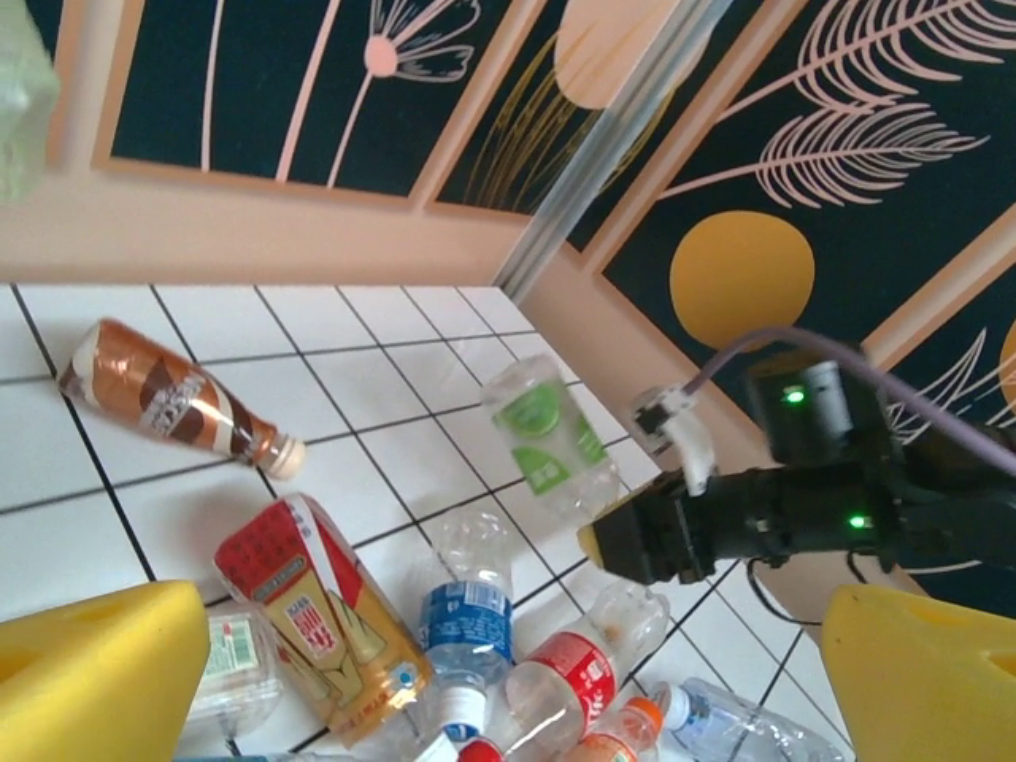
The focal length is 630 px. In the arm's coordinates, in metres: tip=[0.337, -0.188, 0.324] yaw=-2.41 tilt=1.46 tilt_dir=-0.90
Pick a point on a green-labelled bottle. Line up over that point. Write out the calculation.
Green-labelled bottle: pixel (540, 429)
Going straight down, the gripper lands: below the image
Gap right in the image ≈ 0.124 m
Gap up in the image ≈ 0.313 m
Image right, in the arm's axes = (cos(yaw), sin(yaw)) = (cos(-2.41), sin(-2.41)) = (-0.744, -0.668)
Image up, in the arm's axes = (-sin(yaw), cos(yaw)) = (0.668, -0.744)
Move = gap right * image right + gap up * image up = 0.124 * (-0.744, -0.668) + 0.313 * (0.668, -0.744) = (0.117, -0.316) m
Target = tip + move = (0.337, -0.188) + (0.117, -0.316) = (0.454, -0.504) m
Distance to move = sqrt(0.117^2 + (-0.316)^2) = 0.337 m
Lined up before the move (within 0.02 m)? 0.337 >= 0.02, so no
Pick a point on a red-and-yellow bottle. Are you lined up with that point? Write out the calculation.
Red-and-yellow bottle: pixel (318, 611)
Going straight down, the gripper lands: below the image
Gap right in the image ≈ 0.019 m
Gap up in the image ≈ 0.162 m
Image right, in the arm's axes = (cos(yaw), sin(yaw)) = (cos(-2.41), sin(-2.41)) = (-0.744, -0.668)
Image up, in the arm's axes = (-sin(yaw), cos(yaw)) = (0.668, -0.744)
Move = gap right * image right + gap up * image up = 0.019 * (-0.744, -0.668) + 0.162 * (0.668, -0.744) = (0.094, -0.133) m
Target = tip + move = (0.337, -0.188) + (0.094, -0.133) = (0.431, -0.321) m
Distance to move = sqrt(0.094^2 + (-0.133)^2) = 0.163 m
Lined up (within 0.02 m)? 0.163 >= 0.02, so no
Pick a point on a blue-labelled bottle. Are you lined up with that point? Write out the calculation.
Blue-labelled bottle: pixel (465, 611)
Going straight down, the gripper lands: below the image
Gap right in the image ≈ 0.112 m
Gap up in the image ≈ 0.199 m
Image right, in the arm's axes = (cos(yaw), sin(yaw)) = (cos(-2.41), sin(-2.41)) = (-0.744, -0.668)
Image up, in the arm's axes = (-sin(yaw), cos(yaw)) = (0.668, -0.744)
Move = gap right * image right + gap up * image up = 0.112 * (-0.744, -0.668) + 0.199 * (0.668, -0.744) = (0.050, -0.223) m
Target = tip + move = (0.337, -0.188) + (0.050, -0.223) = (0.387, -0.411) m
Distance to move = sqrt(0.050^2 + (-0.223)^2) = 0.229 m
Lined up (within 0.02 m)? 0.229 >= 0.02, so no
